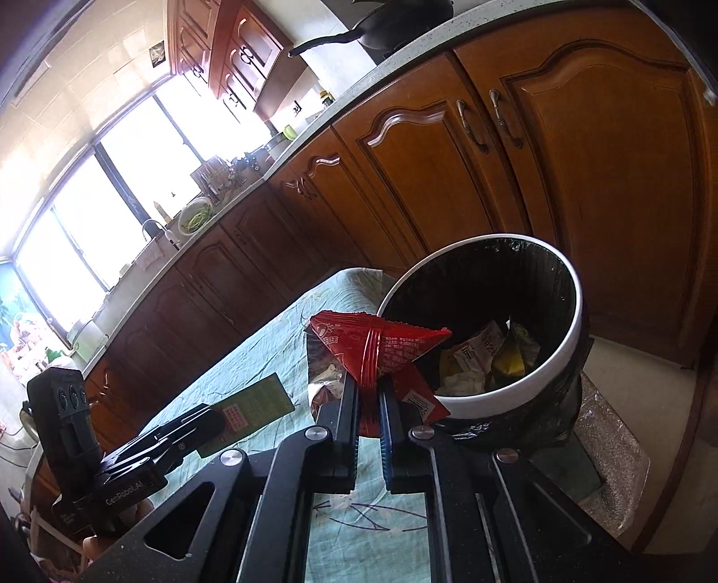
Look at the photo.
Q: depth check: the surface at (152, 242) vs the surface at (600, 315), which is farther
A: the surface at (152, 242)
Q: Q: distance between the surface at (303, 255) and the surface at (600, 315)?
A: about 151 centimetres
Q: i need the depth for the surface at (298, 286)
A: about 165 centimetres
Q: What's the range from the camera to the surface at (303, 255)?
A: about 162 centimetres
Q: How much distance separates the camera from the surface at (388, 217)?
A: about 85 centimetres
